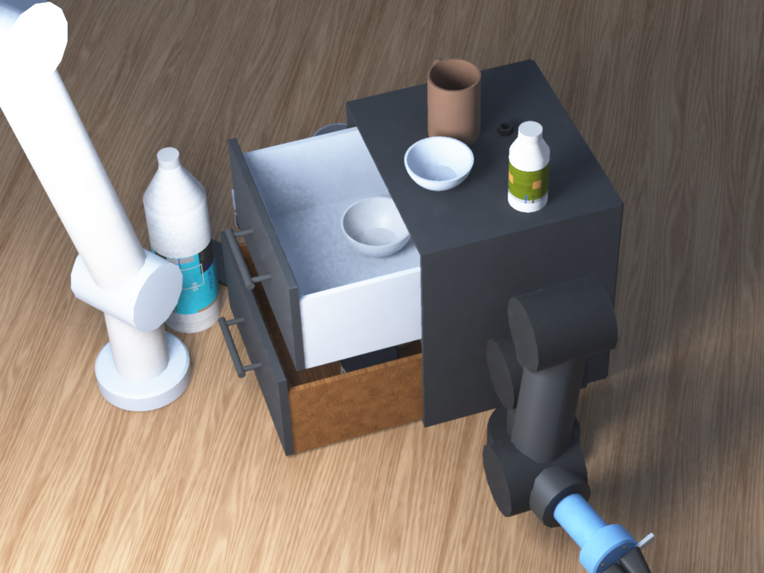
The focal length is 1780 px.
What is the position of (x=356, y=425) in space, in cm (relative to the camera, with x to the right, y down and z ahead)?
(-3.5, 19.2, 244.9)

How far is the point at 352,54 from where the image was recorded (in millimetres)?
3069

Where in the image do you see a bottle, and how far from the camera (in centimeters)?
(183, 241), 248.8 centimeters

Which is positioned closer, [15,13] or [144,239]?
[15,13]

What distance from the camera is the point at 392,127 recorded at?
7.926 ft

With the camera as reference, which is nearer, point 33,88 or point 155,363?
point 33,88

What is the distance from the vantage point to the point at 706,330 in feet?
8.511

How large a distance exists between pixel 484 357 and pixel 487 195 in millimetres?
238

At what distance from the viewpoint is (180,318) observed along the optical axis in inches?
102.42

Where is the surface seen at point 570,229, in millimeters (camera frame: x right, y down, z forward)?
(243, -74, 2295)

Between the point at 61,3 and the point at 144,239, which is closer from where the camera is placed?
the point at 144,239

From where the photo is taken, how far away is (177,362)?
8.310 feet

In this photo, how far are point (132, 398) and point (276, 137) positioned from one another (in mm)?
614

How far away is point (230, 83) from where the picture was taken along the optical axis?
3.023 meters

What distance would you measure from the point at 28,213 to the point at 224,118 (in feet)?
1.217

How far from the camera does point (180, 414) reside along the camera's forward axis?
251.2 cm

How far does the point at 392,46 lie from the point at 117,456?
3.207 feet

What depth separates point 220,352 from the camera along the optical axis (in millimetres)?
2592
